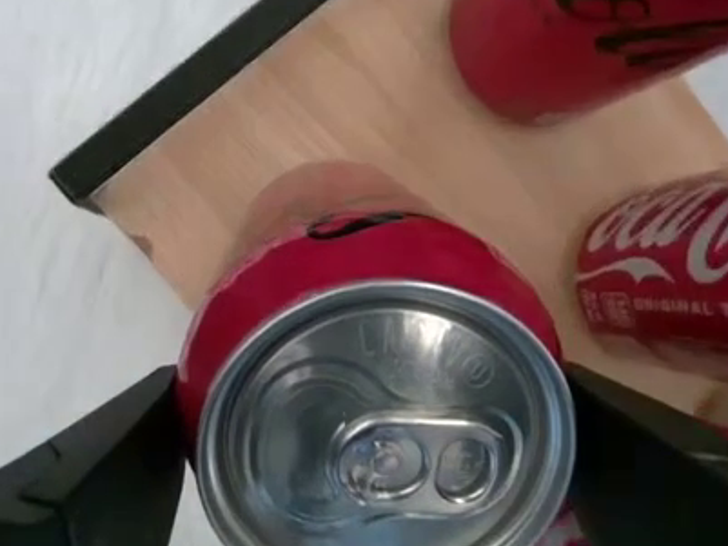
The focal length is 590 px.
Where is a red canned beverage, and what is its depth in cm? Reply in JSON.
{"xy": [563, 40], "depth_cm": 15.1}
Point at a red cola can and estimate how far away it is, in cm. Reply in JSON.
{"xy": [378, 409], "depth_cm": 8.2}
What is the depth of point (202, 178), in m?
0.200
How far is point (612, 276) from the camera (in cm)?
18.8
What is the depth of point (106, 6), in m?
0.338
